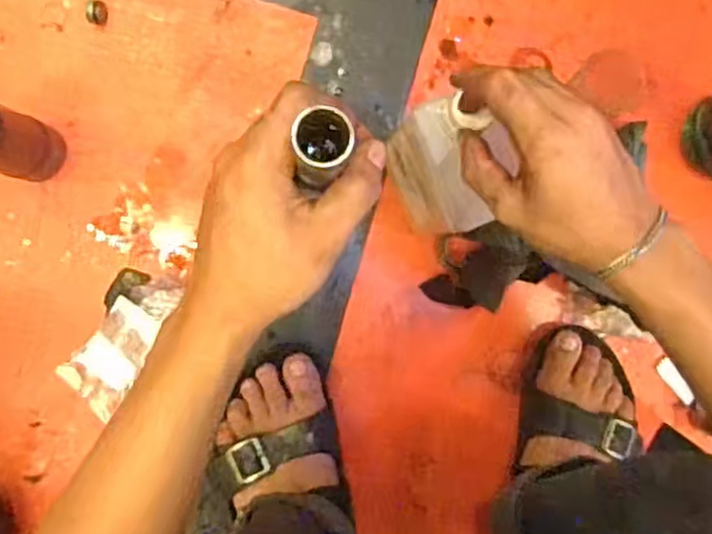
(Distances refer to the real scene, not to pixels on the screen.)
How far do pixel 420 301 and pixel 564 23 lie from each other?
309 mm

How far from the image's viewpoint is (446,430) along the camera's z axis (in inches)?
26.75

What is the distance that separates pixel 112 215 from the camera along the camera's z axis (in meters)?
0.654

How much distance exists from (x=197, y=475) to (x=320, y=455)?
0.905 ft

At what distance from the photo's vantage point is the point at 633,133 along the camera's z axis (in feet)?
2.123

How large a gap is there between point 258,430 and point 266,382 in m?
0.041

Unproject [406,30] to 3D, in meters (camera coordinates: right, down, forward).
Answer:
(0.050, -0.227, 0.665)

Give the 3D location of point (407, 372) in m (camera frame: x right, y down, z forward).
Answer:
(0.051, 0.100, 0.676)

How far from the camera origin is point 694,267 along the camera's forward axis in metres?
0.372

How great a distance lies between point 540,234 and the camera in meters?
0.400

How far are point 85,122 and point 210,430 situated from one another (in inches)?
15.95

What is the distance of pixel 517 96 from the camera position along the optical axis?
37.2 cm

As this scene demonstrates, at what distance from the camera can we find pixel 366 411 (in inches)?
26.70

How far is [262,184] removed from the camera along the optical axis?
1.134 feet

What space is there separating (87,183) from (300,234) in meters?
0.371

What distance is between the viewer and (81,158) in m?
0.654

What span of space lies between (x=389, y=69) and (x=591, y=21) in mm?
208

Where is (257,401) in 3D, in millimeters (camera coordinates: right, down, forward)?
(-83, 117, 629)
